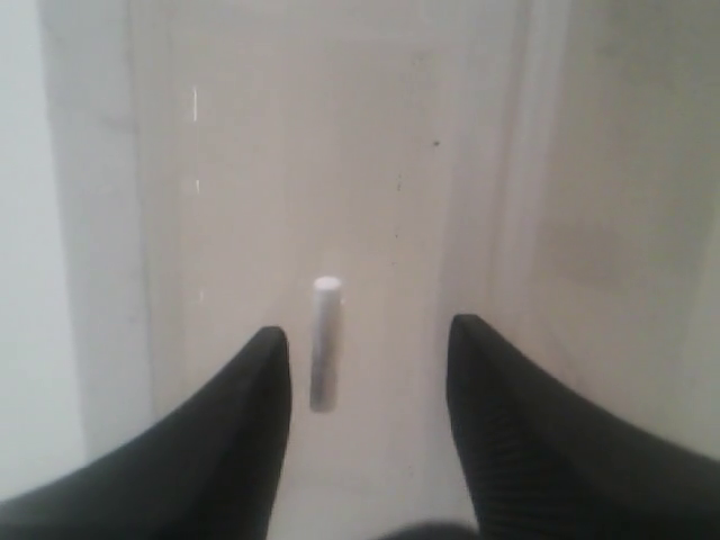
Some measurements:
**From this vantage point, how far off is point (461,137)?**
around 12 centimetres

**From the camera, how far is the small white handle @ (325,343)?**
around 12 centimetres

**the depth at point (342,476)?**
around 13 centimetres

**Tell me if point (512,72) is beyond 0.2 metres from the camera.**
no

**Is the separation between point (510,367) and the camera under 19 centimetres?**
yes

